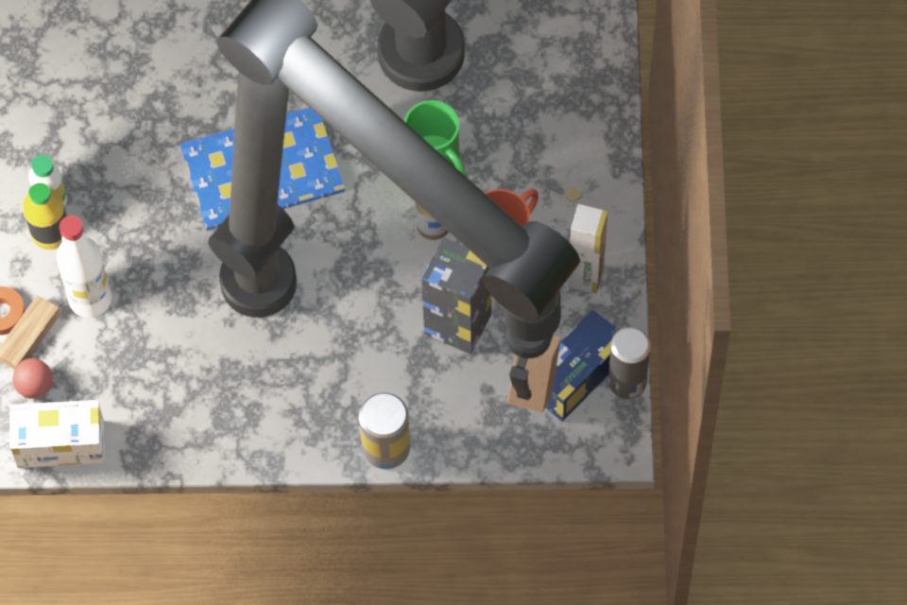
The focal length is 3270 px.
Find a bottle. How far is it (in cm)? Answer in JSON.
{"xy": [82, 270], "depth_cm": 446.2}
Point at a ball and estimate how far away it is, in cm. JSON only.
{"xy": [32, 378], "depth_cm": 449.6}
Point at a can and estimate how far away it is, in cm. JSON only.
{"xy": [629, 363], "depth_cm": 441.4}
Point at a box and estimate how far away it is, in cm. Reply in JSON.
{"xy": [589, 248], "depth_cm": 447.1}
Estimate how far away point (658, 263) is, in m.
5.209
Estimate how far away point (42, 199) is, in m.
4.527
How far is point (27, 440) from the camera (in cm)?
443.8
